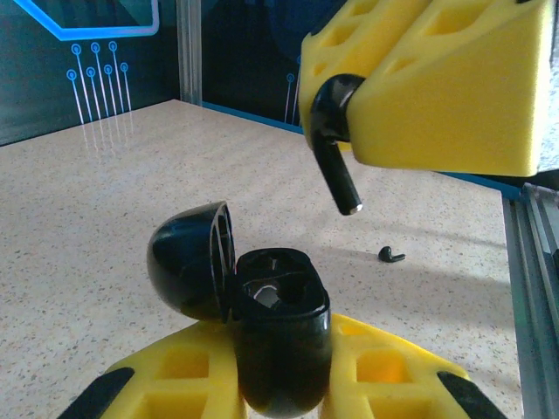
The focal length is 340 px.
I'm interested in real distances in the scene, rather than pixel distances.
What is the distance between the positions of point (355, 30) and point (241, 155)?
0.492 meters

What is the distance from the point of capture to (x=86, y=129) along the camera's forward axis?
600 millimetres

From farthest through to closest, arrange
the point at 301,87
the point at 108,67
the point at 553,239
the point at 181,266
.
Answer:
the point at 108,67, the point at 553,239, the point at 301,87, the point at 181,266

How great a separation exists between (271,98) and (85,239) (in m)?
0.520

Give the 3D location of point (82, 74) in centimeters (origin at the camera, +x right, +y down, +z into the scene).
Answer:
(-34.7, -23.7, 59.3)

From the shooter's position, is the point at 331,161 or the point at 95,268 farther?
the point at 95,268

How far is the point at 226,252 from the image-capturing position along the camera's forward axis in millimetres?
88

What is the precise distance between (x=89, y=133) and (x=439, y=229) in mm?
581

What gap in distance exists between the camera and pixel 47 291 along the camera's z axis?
293mm

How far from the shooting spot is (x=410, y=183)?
0.547 m

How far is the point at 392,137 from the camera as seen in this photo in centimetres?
6.9

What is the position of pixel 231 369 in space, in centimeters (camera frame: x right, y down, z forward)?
(-0.9, 2.9, 6.0)

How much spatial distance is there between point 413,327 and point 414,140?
0.277m

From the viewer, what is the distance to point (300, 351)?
0.199 ft

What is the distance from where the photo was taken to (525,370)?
0.939 ft

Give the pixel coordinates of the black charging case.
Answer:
(284, 305)

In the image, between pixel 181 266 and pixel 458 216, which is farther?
pixel 458 216

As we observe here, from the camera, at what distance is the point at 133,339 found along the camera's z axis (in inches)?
10.39

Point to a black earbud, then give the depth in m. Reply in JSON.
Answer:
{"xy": [336, 170], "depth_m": 0.081}
